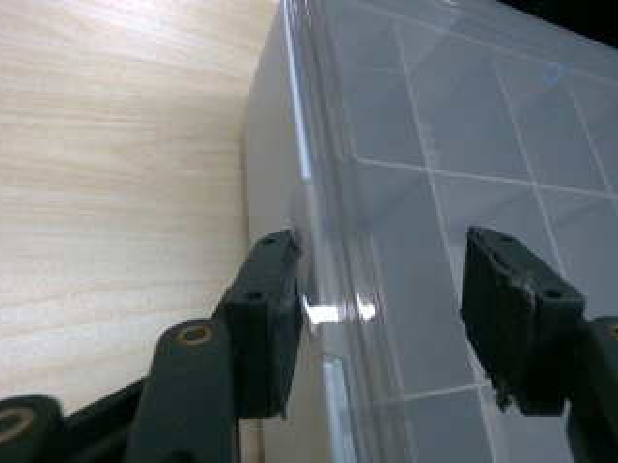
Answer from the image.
what depth is the point at <228, 24> at
[meters] Just the number.
Answer:
0.222
between the point at <116, 336> and the point at <149, 18> which is further from camera
Answer:
point at <149, 18>
I want to know how far the point at <230, 45> is from the camera. [meters] Just the number.
Answer:
0.218
Please identify which of the point at <112, 301> and the point at <391, 438> is nearest the camera.
Answer:
point at <391, 438>
Depth reading at the point at <362, 386>, in meters? Just the number.
Answer:
0.094
What is the direct line distance between the point at <116, 336> and the point at <391, 438>, in meters? Just the number.
Answer:
0.106
how far is it the point at <149, 18> to the point at <112, 301>
[meters] Just the number.
Answer:
0.135
